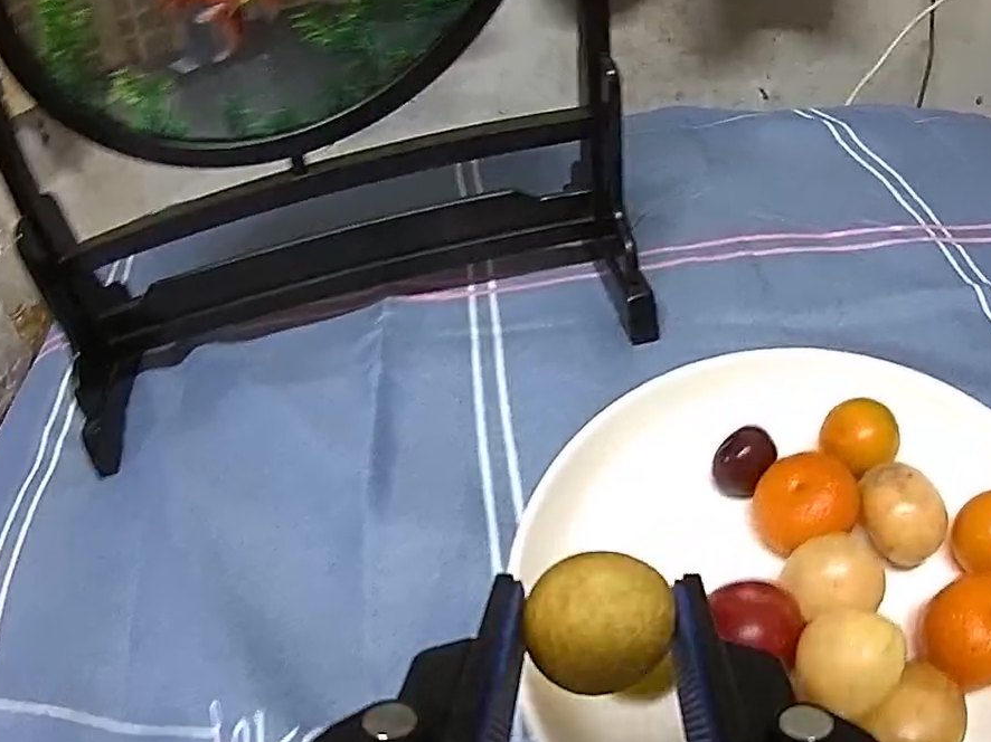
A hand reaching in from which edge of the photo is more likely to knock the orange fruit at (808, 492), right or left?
right
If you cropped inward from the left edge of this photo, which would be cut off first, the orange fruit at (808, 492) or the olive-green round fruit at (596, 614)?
the olive-green round fruit
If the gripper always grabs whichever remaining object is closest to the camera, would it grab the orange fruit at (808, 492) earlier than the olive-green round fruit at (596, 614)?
no
